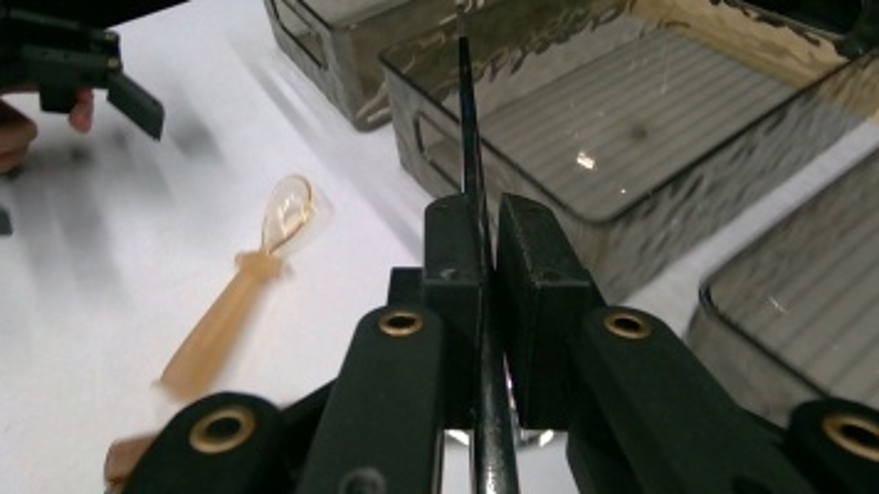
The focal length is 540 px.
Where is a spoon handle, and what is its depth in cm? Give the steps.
Position in the image: (196, 364)
Edges: (175, 397), (263, 251)
Size in the image = sqrt((263 - 175)^2 + (397 - 251)^2) = 170 px
Real size: about 7.8 cm
Depth = focal length * real size / size in the image = 540 * 7.8 / 170 = 24.8 cm
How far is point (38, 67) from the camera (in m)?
0.293
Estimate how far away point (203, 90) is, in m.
0.407
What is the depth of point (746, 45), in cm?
36.5
